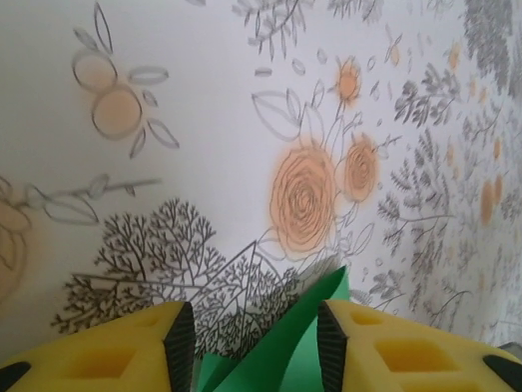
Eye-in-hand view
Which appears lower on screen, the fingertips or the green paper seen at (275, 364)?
The green paper seen at (275, 364).
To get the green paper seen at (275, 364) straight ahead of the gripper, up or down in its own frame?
Down.
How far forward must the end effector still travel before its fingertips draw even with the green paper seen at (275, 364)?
0.009 metres.
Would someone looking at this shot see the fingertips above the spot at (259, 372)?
Yes.
